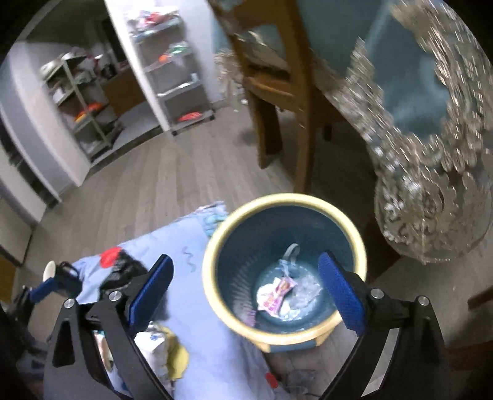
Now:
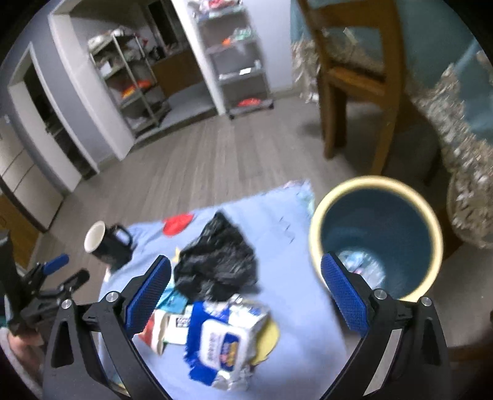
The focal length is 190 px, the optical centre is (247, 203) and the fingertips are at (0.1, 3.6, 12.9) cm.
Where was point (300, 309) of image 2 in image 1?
[203, 334]
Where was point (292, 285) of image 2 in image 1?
[194, 312]
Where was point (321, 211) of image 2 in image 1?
[217, 238]
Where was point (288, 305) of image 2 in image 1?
[193, 330]
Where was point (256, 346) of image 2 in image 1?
[170, 365]
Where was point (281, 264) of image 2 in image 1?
[184, 292]
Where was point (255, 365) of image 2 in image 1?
[174, 381]
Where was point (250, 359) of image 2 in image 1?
[165, 376]
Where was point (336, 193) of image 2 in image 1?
[238, 216]
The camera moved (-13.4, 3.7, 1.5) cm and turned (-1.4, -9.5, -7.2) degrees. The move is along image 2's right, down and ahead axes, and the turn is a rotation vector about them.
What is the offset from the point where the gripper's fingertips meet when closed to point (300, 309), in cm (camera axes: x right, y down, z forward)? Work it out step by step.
In image 1: (203, 334)
Lens distortion: too large to triangulate
Depth ~ 24.4 cm
Right of the camera ~ 8.0 cm
Down from the camera ~ 16.0 cm
Offset = (right, down, depth) - fingertips = (8.0, 16.0, 24.4) - (0.1, 3.6, 12.9) = (7.9, 12.4, 11.5) cm
If I closed now, would that point be between the fingertips? no
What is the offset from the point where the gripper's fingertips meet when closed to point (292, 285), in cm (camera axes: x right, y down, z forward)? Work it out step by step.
In image 1: (194, 312)
Lens distortion: too large to triangulate
Depth ~ 27.3 cm
Right of the camera ~ 7.2 cm
Down from the camera ~ 13.0 cm
Offset = (right, down, depth) - fingertips = (7.2, 13.0, 27.3) - (0.1, 3.6, 12.9) = (7.1, 9.4, 14.4) cm
If I closed now, would that point be between the fingertips? no
